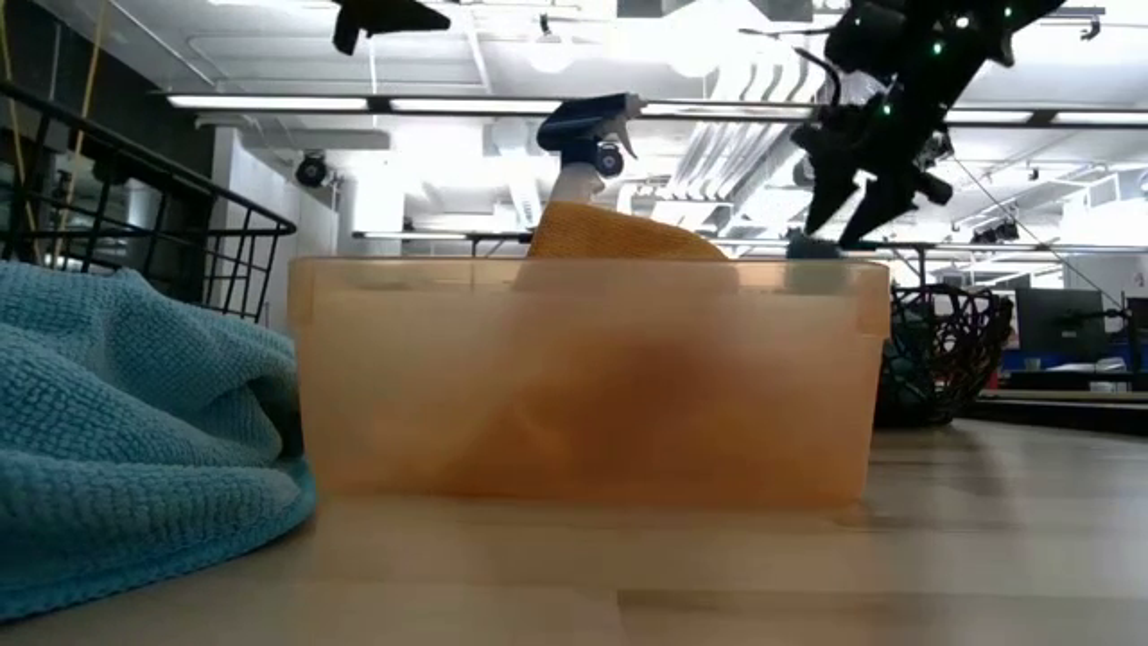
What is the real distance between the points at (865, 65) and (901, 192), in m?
0.13
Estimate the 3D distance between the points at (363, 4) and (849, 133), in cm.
48.0
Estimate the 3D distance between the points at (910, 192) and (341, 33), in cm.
58.2
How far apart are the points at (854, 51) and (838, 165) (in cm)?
13.0
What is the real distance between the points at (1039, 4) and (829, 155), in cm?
20.2
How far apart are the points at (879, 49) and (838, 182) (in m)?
0.13
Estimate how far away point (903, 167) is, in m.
0.55
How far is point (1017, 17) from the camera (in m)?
0.50
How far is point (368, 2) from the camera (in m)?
0.54
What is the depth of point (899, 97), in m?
0.53
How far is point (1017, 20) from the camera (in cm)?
50.3
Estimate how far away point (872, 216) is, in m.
0.61
